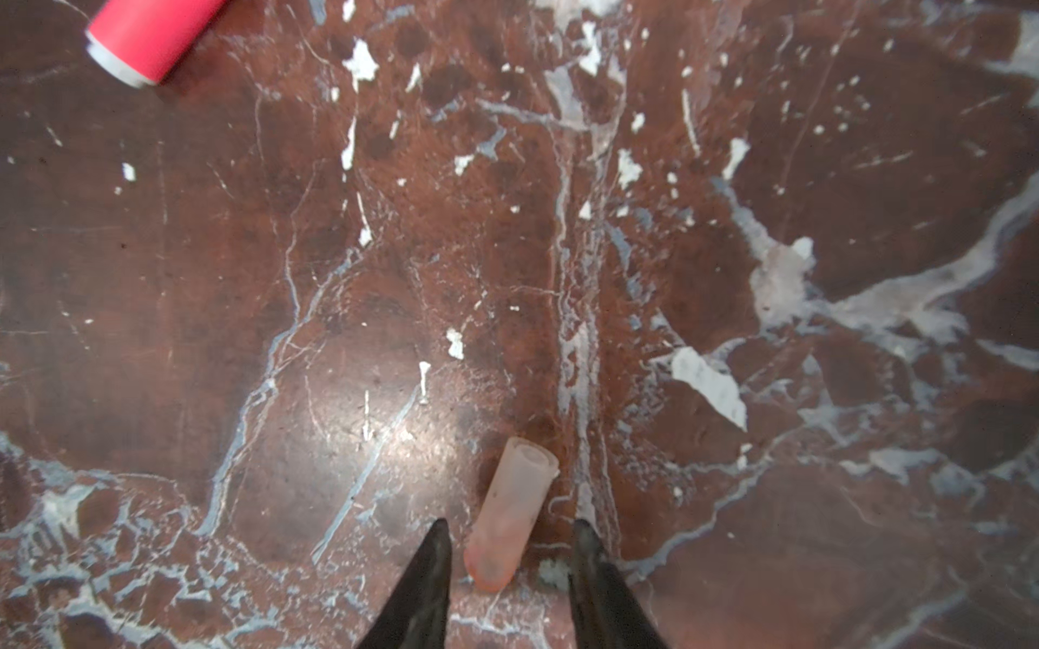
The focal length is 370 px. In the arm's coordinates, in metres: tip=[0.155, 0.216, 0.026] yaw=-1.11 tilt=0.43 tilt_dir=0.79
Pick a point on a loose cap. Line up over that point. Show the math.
Loose cap: at (511, 510)
Going straight down, the gripper lands at: (505, 520)
Error right in the image ≈ 0.001 m
Error up in the image ≈ 0.003 m
Image right, in the arm's axes = (cos(yaw), sin(yaw)) = (cos(-1.11), sin(-1.11)) = (0.445, -0.896)
Image up, in the arm's axes = (-sin(yaw), cos(yaw)) = (0.896, 0.445)
Move = error right × image right + error up × image up = 0.001 × (0.445, -0.896) + 0.003 × (0.896, 0.445) = (0.003, 0.000) m
Target = tip + move = (0.155, 0.216) + (0.003, 0.000) = (0.158, 0.216) m
Length of the move = √(0.003² + 0.000²) = 0.003 m
Lined up already (within 0.02 m)? 0.003 < 0.02, so yes
